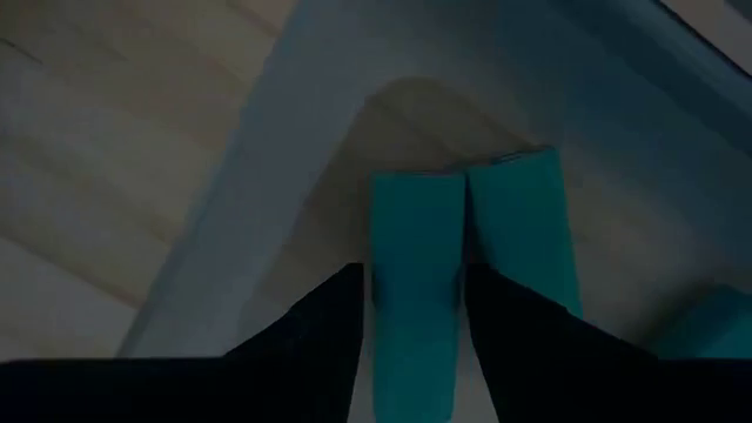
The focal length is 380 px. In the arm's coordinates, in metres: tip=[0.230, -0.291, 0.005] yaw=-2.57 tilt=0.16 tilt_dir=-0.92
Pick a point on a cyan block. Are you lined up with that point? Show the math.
Cyan block: at (414, 293)
Going straight down, the gripper lands at: (415, 278)
Error right in the picture ≈ -0.001 m
Error up in the picture ≈ -0.002 m
Picture right, in the arm's axes = (cos(yaw), sin(yaw)) = (cos(-2.57), sin(-2.57)) = (-0.841, -0.541)
Picture up, in the arm's axes = (-sin(yaw), cos(yaw)) = (0.541, -0.841)
Move = error right · picture right + error up · picture up = -0.001 · (-0.841, -0.541) + (-0.002) · (0.541, -0.841) = (0.000, 0.002) m
New position = tip + move = (0.230, -0.291) + (0.000, 0.002) = (0.230, -0.289) m
Length of the move = √(0.000² + 0.002²) = 0.002 m
Lined up (within 0.02 m)? 0.002 < 0.02, so yes
